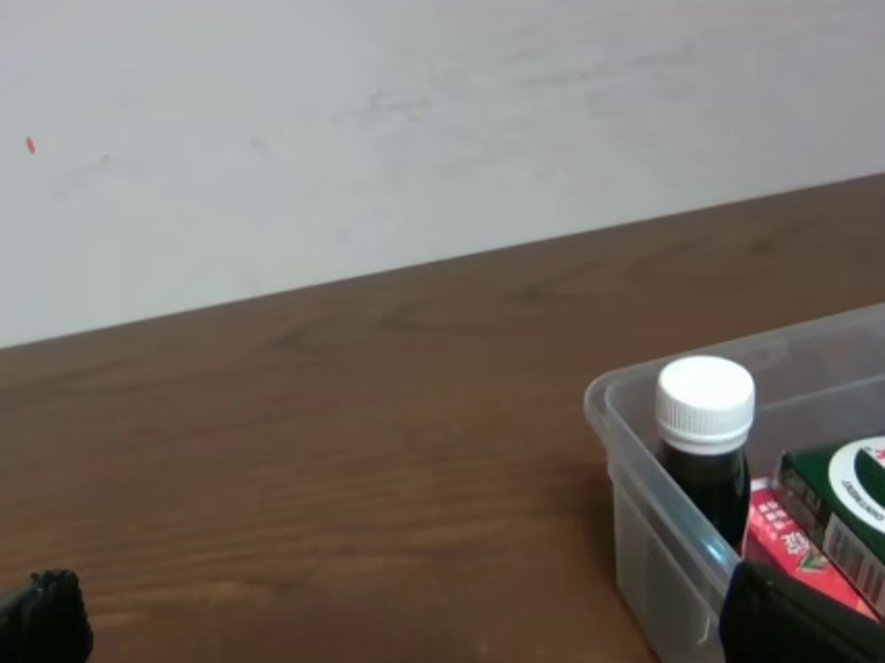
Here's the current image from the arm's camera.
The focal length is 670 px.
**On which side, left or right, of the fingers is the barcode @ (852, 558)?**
right

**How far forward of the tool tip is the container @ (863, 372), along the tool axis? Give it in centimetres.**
17.5 centimetres

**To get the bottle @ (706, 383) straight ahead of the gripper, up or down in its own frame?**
down

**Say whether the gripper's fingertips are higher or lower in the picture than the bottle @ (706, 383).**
lower

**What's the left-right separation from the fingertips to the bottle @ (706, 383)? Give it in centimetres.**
10.3 centimetres to the right

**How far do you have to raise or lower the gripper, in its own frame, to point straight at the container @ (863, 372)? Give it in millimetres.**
53 millimetres down

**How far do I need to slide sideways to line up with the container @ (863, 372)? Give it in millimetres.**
197 millimetres to the right

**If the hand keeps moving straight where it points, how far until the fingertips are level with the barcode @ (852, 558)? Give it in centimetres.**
10.1 centimetres

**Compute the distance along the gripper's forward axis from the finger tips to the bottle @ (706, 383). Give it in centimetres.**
12.0 centimetres

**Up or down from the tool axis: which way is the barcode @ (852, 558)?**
down

